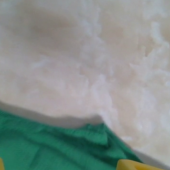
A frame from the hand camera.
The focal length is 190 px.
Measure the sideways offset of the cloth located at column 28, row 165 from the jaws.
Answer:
left: 2.8 centimeters
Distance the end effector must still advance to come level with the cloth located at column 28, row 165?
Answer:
5.4 centimeters
